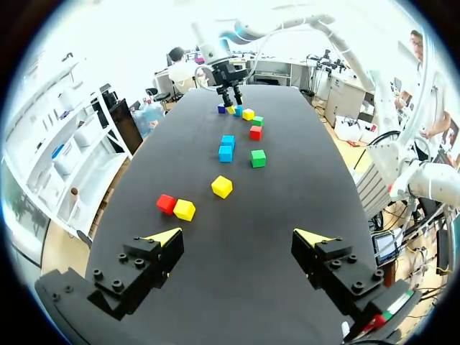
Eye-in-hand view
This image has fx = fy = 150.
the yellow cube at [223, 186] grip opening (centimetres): 4
